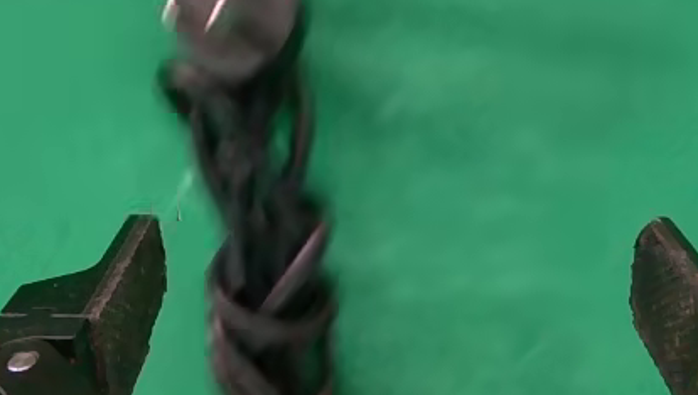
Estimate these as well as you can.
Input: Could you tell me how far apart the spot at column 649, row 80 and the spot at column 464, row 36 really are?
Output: 2.2 inches
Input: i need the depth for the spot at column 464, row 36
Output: 8.5 inches
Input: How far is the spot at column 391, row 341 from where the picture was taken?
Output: 9.3 inches
